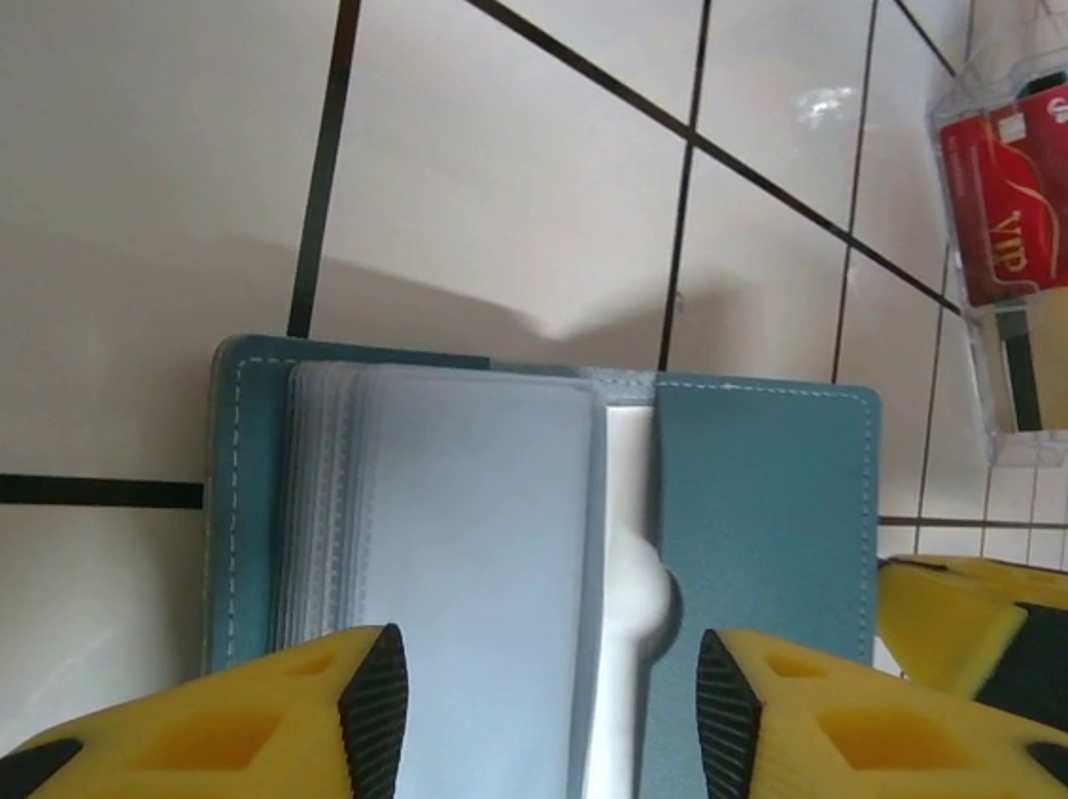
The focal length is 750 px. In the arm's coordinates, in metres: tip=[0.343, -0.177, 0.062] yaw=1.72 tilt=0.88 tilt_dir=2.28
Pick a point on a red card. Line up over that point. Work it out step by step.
Red card: pixel (1021, 189)
Going straight down, the gripper lands at: (390, 599)
Offset right in the picture ≈ 0.307 m
Offset up in the picture ≈ 0.112 m
Picture right, in the arm's axes = (cos(yaw), sin(yaw)) = (cos(1.72), sin(1.72)) = (-0.149, 0.989)
Picture up, in the arm's axes = (-sin(yaw), cos(yaw)) = (-0.989, -0.149)
Move = offset right × picture right + offset up × picture up = 0.307 × (-0.149, 0.989) + 0.112 × (-0.989, -0.149) = (-0.157, 0.287) m
New position = tip + move = (0.343, -0.177) + (-0.157, 0.287) = (0.186, 0.110) m
Distance to move = √((-0.157)² + 0.287²) = 0.327 m
Lined up already (within 0.02 m)? 0.327 ≥ 0.02, so no
